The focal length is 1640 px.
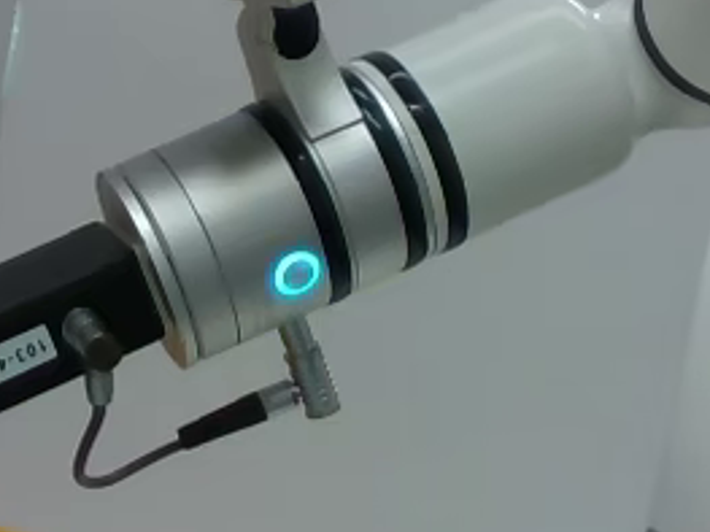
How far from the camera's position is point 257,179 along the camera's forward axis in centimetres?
46.9

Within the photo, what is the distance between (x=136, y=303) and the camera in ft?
1.552

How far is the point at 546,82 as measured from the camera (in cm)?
49.1

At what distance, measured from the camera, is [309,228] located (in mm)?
472

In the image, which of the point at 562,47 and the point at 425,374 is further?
the point at 425,374

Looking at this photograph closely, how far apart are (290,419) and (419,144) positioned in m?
0.464

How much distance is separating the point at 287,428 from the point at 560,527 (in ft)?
0.514

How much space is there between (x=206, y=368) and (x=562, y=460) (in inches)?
7.92

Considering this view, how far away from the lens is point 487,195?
1.605ft

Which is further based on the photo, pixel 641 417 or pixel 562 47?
pixel 641 417

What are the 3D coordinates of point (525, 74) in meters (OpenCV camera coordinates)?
(0.049, -0.056, 0.490)

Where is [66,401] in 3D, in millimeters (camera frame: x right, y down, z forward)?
(-166, 78, 937)

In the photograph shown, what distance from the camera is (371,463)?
0.912 meters

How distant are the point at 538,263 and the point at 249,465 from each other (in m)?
0.195

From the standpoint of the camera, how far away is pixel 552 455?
2.946 feet

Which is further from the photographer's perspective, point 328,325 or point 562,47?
point 328,325

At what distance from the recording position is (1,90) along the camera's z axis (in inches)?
36.82

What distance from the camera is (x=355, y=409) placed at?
0.913 m

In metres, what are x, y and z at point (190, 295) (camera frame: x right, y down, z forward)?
(-0.046, 0.008, 0.463)

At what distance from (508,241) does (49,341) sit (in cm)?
46.8

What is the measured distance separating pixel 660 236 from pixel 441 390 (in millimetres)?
140
